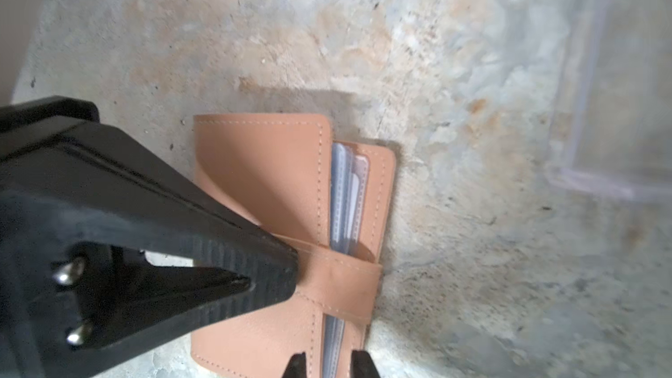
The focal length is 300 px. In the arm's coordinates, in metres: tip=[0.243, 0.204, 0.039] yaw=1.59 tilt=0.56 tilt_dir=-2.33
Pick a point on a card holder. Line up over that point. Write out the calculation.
Card holder: pixel (258, 179)
Spot straight below the gripper: (358, 327)
Gap right in the picture ≈ -0.044 m
Gap up in the picture ≈ 0.054 m
Picture right, in the arm's axes = (cos(yaw), sin(yaw)) = (cos(1.59), sin(1.59)) = (-0.019, 1.000)
Picture up, in the arm's axes = (-sin(yaw), cos(yaw)) = (-1.000, -0.019)
Move = gap right × picture right + gap up × picture up = -0.044 × (-0.019, 1.000) + 0.054 × (-1.000, -0.019) = (-0.053, -0.045) m
New position = tip + move = (0.243, 0.204) + (-0.053, -0.045) = (0.190, 0.159) m
Distance to move = √((-0.053)² + (-0.045)²) = 0.070 m
Already lined up (within 0.02 m)? 0.070 ≥ 0.02, so no
